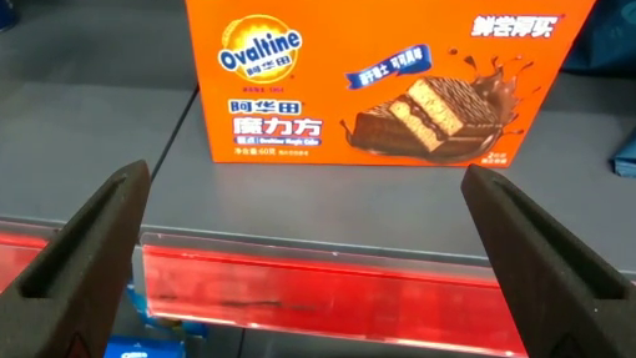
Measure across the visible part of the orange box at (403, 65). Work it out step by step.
Real size ≈ 19.8 cm
Edge pixels: (196, 65), (559, 65)
Size in pixels = 559 − 196 = 363 px
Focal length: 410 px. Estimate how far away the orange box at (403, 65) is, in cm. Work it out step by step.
Distance = focal length × real size / size in pixels = 410 × 19.8 / 363 = 22.4 cm
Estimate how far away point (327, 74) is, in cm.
23.0
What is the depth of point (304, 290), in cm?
22.7
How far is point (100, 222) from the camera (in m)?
0.094
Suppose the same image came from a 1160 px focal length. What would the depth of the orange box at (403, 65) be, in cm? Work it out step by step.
Distance = focal length × real size / size in pixels = 1160 × 19.8 / 363 = 63.3 cm
